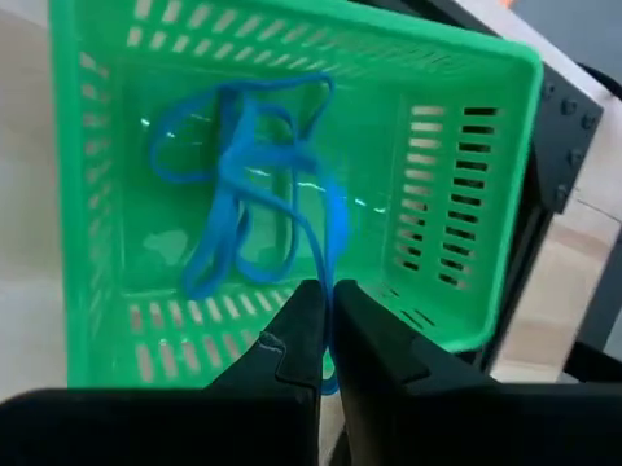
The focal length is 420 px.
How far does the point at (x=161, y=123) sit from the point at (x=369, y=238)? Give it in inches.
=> 4.2 inches
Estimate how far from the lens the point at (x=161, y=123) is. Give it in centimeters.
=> 15.1 centimeters
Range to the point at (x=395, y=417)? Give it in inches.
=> 2.5 inches
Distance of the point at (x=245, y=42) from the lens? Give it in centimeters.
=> 13.1 centimeters
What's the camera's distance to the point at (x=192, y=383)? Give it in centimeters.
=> 12.5 centimeters
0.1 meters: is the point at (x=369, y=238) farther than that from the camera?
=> yes
